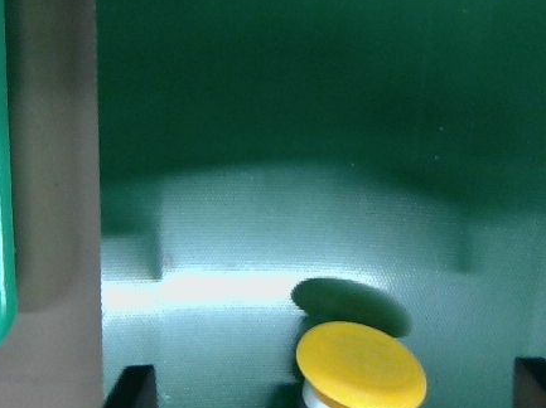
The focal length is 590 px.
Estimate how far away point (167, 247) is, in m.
0.181
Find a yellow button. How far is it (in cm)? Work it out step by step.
Location: (356, 365)
Opposite edges: (299, 343), (424, 397)
Apparent size = sqrt((424 - 299)**2 + (397 - 343)**2) = 136 px
Real size ~ 3.8 cm
Depth = focal length * real size / apparent size = 590 * 3.8 / 136 = 16.5 cm
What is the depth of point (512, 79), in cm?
16.9
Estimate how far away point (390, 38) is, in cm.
16.7
